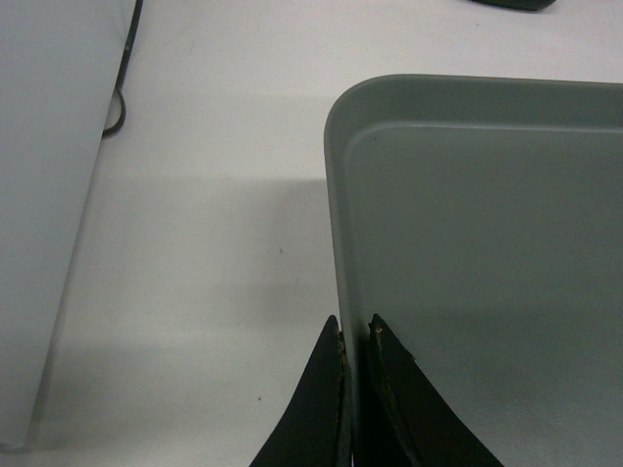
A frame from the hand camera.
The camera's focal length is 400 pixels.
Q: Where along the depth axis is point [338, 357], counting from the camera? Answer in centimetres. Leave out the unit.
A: 8.0
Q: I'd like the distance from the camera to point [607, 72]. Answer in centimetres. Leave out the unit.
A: 32.1
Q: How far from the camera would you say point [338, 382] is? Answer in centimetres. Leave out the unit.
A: 7.4
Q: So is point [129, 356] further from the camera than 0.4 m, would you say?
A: nope
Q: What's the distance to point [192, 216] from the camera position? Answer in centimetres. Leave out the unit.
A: 21.0
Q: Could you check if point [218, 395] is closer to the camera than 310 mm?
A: yep
